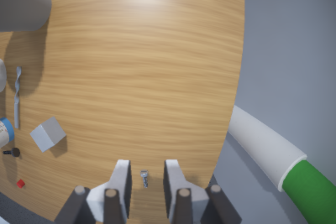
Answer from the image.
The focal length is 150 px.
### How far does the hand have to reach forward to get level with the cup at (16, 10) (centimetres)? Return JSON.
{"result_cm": 4.2}

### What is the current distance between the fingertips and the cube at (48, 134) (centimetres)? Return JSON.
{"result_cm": 14.4}

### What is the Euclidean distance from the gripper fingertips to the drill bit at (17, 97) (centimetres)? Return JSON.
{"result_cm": 22.8}

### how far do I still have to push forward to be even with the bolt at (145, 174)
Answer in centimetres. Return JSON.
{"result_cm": 8.1}

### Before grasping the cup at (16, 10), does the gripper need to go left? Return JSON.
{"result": true}

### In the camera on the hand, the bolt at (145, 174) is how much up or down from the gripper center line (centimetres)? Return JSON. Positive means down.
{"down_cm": 7.8}

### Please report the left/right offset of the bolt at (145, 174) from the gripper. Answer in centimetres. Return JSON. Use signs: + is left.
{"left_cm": 0.4}

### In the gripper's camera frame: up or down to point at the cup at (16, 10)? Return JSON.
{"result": "up"}

